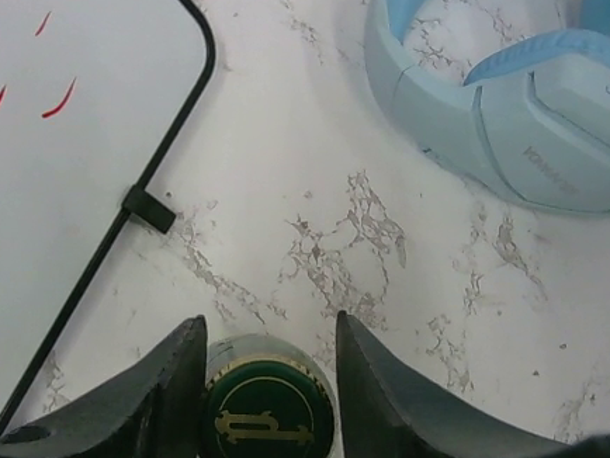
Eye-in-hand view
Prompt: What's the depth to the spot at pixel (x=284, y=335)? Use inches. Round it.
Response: 12 in

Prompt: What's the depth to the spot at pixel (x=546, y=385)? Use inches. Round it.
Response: 12 in

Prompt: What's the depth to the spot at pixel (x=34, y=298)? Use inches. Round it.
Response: 10 in

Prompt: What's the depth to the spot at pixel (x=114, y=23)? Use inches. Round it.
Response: 10 in

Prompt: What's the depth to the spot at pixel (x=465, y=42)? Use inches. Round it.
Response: 14 in

